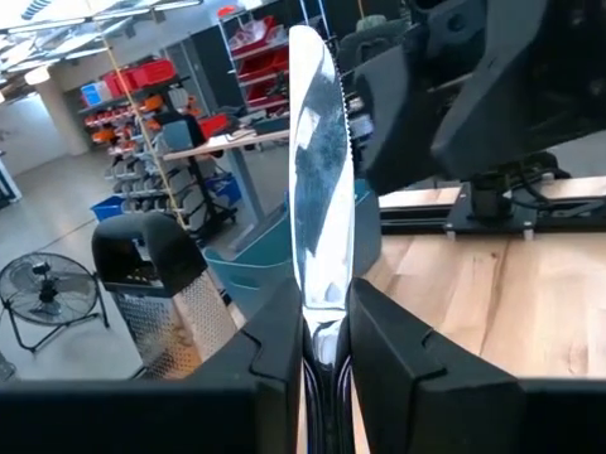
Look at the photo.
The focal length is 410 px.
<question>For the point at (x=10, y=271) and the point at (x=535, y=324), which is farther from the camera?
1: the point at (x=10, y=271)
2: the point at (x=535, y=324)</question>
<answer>1</answer>
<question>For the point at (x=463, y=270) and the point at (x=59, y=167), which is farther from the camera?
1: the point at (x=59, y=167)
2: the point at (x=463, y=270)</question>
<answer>1</answer>
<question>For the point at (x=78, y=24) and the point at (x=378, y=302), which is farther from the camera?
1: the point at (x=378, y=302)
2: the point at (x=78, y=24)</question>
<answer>2</answer>
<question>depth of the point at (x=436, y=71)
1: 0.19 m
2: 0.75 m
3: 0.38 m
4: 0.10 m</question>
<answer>1</answer>
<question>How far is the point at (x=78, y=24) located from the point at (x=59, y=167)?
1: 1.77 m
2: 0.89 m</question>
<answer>1</answer>
